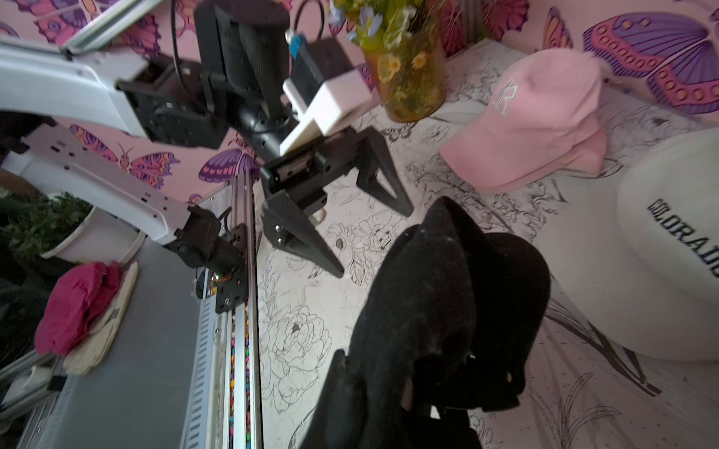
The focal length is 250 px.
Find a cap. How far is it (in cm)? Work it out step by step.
Pixel: (537, 131)
Endpoints: (512, 65), (532, 181)
Apparent size = √((532 − 512)² + (181 − 65)²) = 118 px
Real size ≈ 16.8 cm
Depth = focal length × real size / apparent size = 250 × 16.8 / 118 = 35.6 cm
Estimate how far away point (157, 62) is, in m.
0.26
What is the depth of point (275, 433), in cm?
34.5
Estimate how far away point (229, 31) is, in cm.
19.5
